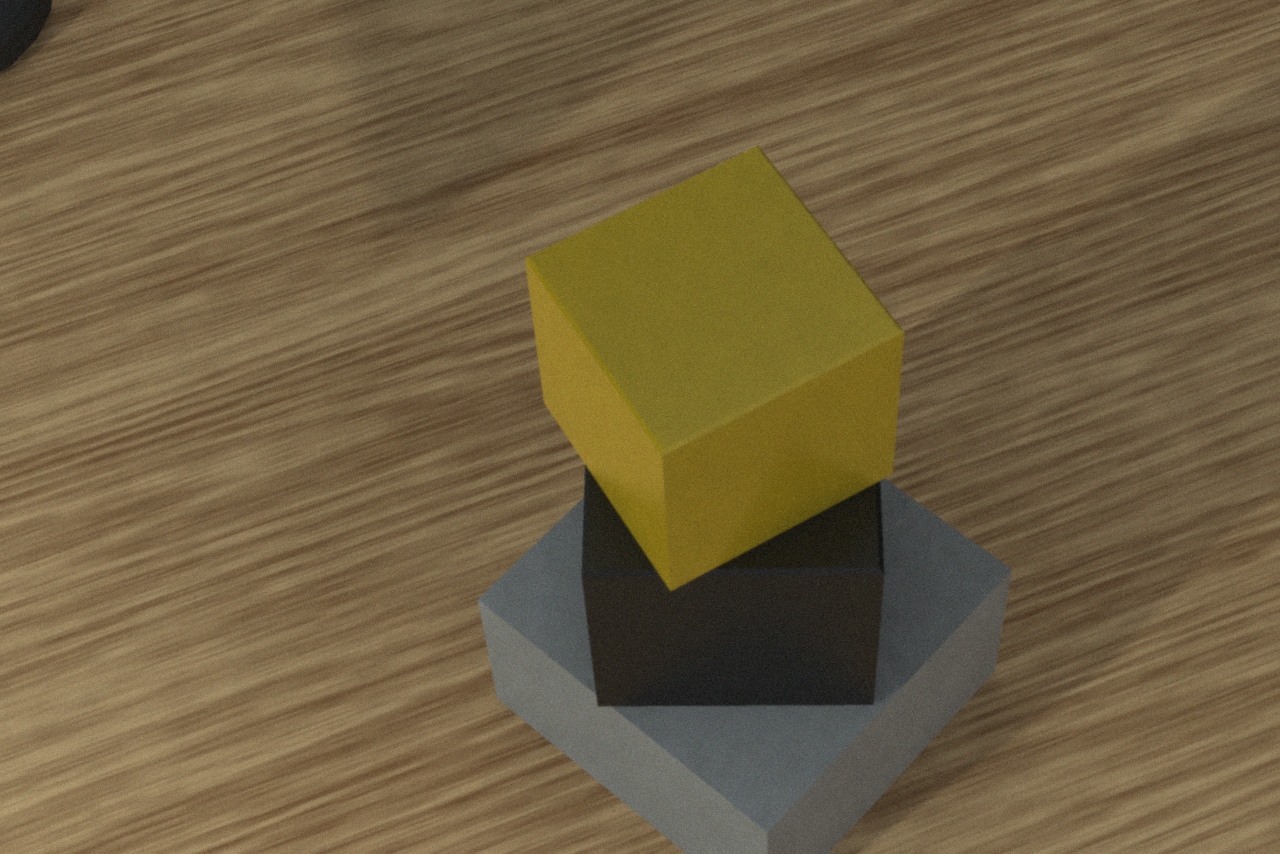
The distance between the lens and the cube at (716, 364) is 333 millimeters.
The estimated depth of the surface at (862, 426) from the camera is 349 millimeters.
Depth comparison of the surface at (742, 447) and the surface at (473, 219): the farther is the surface at (473, 219).
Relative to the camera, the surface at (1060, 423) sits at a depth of 462 millimeters.
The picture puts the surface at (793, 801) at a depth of 386 millimeters.
